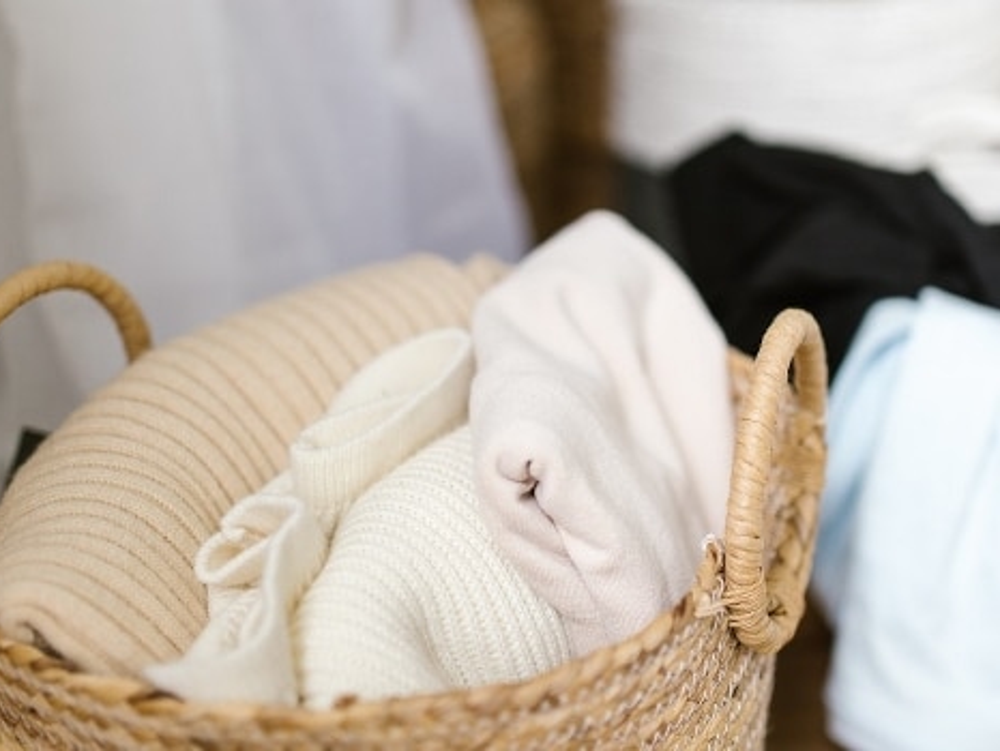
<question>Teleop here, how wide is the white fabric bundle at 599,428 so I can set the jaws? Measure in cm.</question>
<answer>Approx. 11.7 centimetres</answer>
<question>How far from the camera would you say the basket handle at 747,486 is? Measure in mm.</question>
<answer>Approx. 834 millimetres</answer>
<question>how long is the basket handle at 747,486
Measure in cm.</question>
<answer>Approx. 14.2 centimetres</answer>
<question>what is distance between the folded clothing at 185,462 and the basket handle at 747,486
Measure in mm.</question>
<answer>Approx. 251 millimetres</answer>
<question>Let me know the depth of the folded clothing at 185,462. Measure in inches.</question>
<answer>Approx. 35.5 inches</answer>
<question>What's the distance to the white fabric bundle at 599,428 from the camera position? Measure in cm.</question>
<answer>Approx. 90.0 centimetres</answer>
